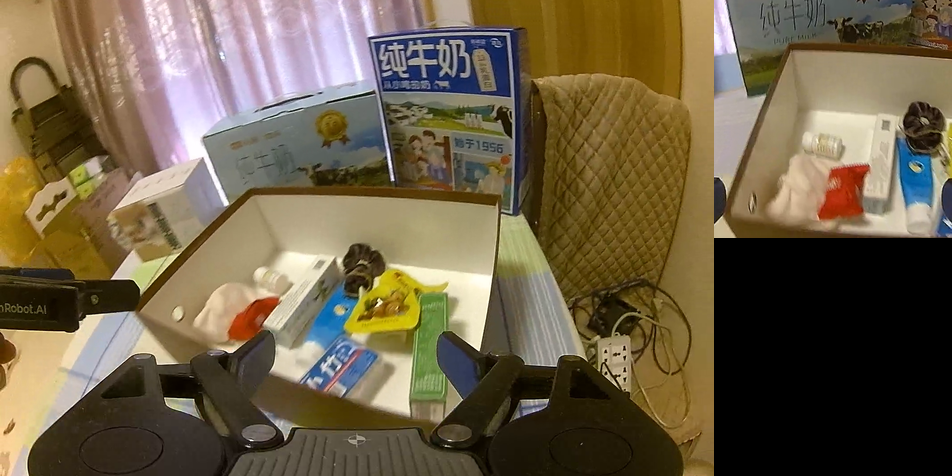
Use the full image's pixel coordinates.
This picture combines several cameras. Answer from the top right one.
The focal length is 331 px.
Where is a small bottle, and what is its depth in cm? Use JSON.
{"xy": [824, 146], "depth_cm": 41.6}
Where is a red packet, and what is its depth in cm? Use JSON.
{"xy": [845, 191], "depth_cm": 32.8}
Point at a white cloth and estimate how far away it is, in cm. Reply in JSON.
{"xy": [799, 189], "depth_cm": 32.4}
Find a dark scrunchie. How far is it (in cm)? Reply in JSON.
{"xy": [921, 129], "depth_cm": 40.0}
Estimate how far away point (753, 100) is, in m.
0.506
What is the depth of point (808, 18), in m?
0.450
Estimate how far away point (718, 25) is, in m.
1.438
